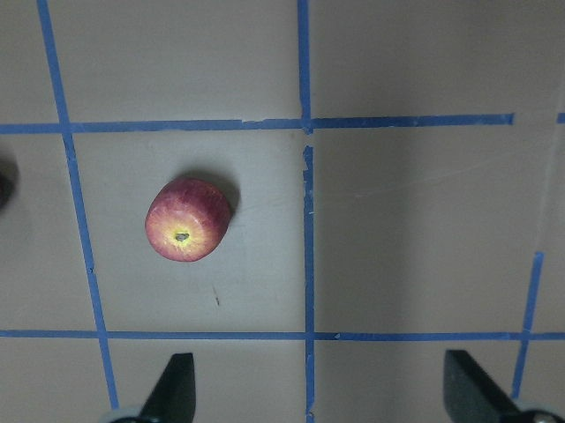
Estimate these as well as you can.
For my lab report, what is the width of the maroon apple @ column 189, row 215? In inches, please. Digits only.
2.7

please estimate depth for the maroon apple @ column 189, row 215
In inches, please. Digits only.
14.1

